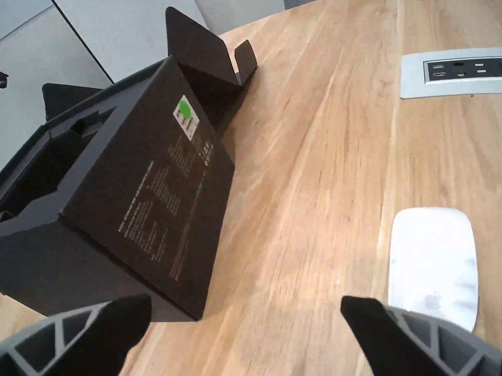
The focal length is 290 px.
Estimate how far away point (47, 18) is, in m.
1.629
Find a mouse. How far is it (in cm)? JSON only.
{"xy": [433, 262], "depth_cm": 19.1}
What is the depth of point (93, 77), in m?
1.941
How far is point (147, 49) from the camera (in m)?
2.015
